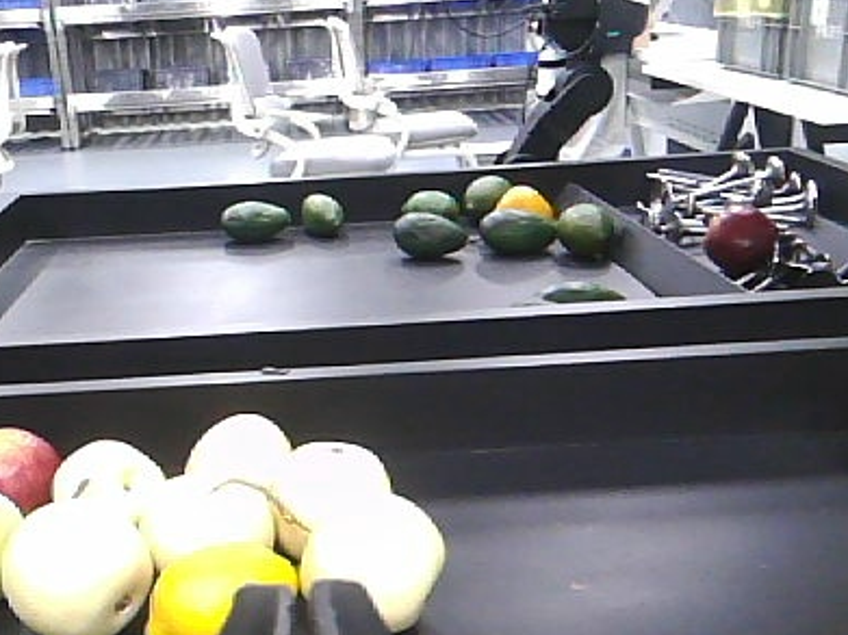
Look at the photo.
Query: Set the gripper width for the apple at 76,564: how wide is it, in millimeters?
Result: 83 mm.
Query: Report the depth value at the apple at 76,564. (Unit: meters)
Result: 0.605 m.
